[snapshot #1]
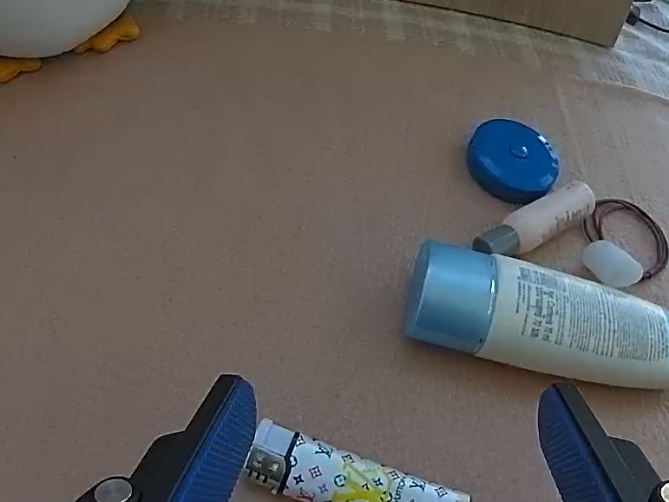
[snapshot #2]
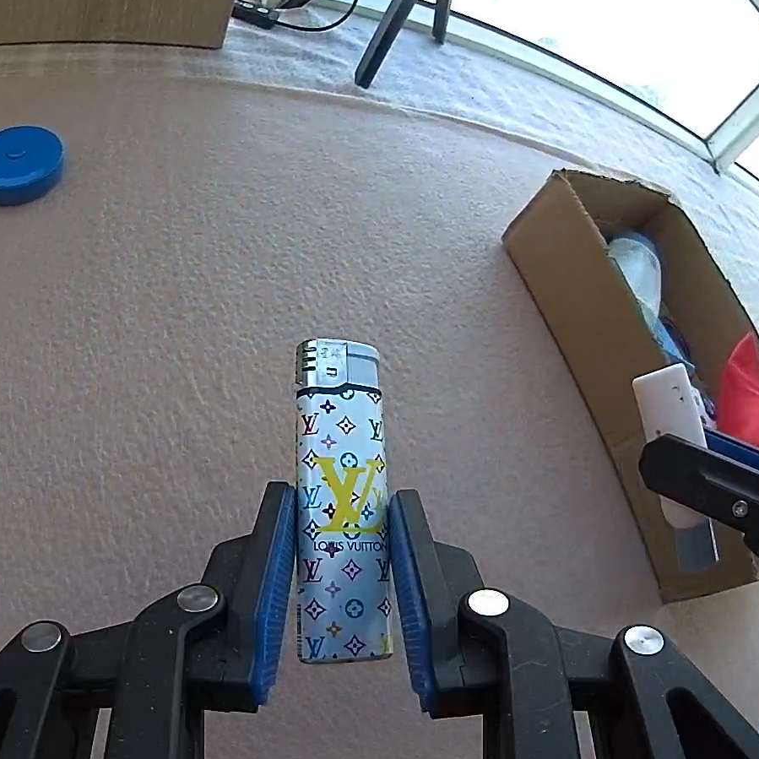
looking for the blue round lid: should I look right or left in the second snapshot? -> left
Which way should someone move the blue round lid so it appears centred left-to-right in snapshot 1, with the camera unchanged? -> left
